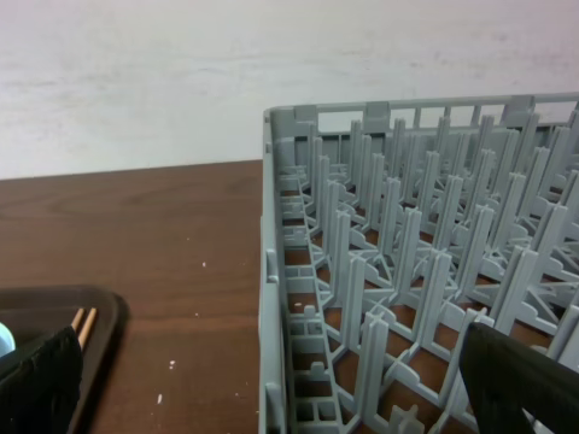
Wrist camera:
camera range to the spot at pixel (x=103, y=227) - 46 cm
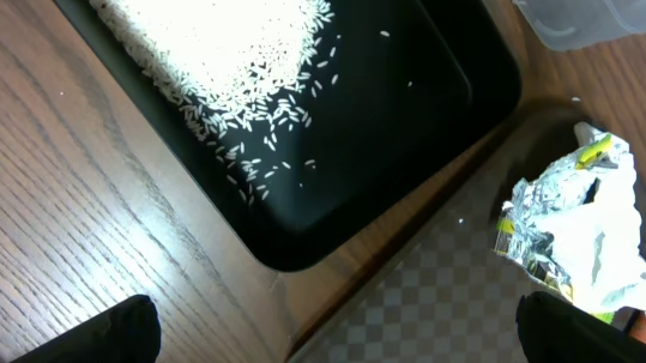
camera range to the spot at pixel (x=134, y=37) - 22 cm
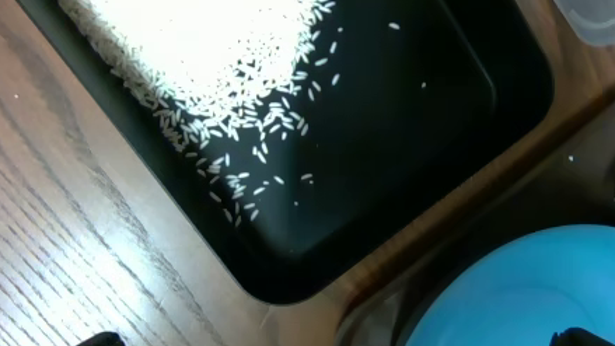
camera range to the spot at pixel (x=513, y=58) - 24 cm
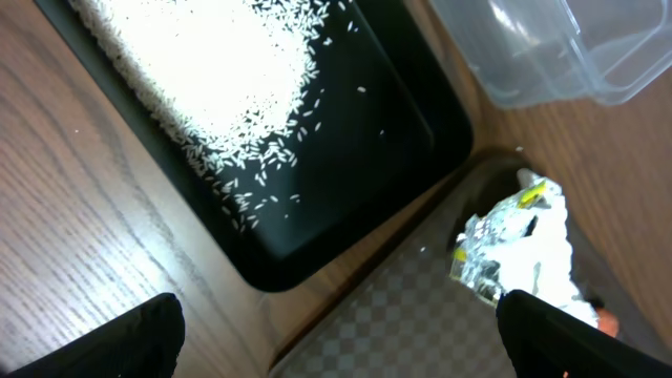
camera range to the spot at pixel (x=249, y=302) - 25 cm
